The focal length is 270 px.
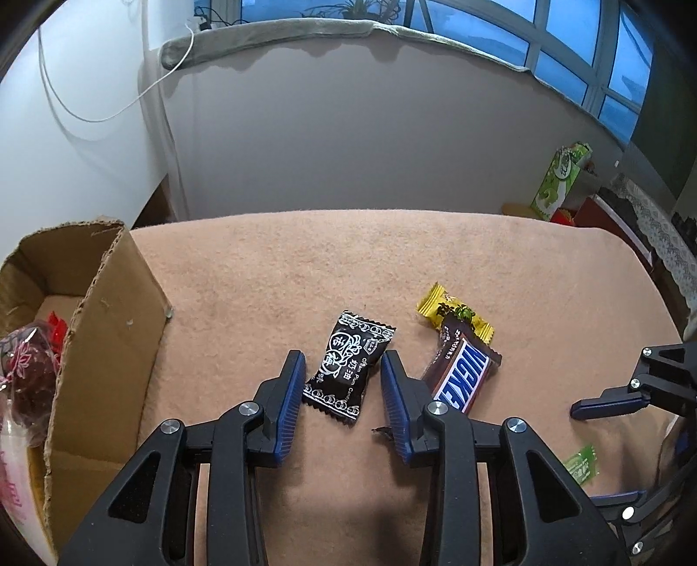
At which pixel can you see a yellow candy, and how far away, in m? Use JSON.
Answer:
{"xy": [453, 311], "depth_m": 0.137}

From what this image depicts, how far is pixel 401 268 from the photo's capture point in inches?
6.66

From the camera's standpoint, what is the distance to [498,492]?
5.2 cm

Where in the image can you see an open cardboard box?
(109, 331)

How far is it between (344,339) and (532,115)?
79.9cm

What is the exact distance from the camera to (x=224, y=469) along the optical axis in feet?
0.168

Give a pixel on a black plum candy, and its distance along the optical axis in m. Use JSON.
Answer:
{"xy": [349, 368], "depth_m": 0.116}

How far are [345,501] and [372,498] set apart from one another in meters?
0.012

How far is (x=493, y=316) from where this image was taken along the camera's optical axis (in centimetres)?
15.2

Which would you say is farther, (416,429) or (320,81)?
(320,81)

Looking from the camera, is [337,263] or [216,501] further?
[337,263]

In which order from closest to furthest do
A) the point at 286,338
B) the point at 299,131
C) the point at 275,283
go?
the point at 286,338, the point at 275,283, the point at 299,131

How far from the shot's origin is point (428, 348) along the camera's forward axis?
136 millimetres

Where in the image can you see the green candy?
[580,464]

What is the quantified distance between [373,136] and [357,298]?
52.0 centimetres

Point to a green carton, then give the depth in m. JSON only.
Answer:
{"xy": [560, 181], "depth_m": 0.589}

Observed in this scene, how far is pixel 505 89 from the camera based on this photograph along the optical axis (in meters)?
0.428

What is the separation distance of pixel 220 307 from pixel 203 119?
52.5cm

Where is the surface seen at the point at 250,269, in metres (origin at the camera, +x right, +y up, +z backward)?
(-0.058, 0.012, -0.159)

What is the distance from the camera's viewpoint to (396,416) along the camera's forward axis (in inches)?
3.30

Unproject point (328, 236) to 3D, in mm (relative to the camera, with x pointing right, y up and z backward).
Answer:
(-10, 37, -182)

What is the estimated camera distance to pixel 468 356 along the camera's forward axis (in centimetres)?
11.3
